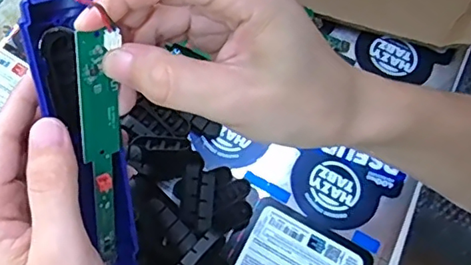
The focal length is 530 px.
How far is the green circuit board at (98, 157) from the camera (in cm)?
25.6
